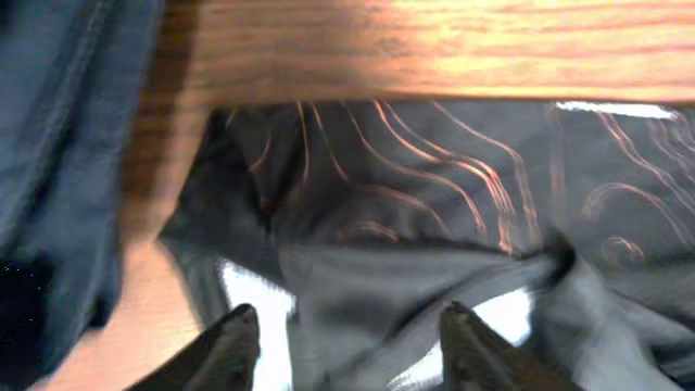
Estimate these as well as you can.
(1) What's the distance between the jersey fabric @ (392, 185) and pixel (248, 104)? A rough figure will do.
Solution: Roughly 7 cm in a straight line.
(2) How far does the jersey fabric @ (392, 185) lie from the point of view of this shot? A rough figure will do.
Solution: 15 cm.
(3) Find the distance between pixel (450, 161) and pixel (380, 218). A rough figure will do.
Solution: My estimate is 4 cm.
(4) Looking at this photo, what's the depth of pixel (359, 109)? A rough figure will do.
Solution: Looks like 15 cm.
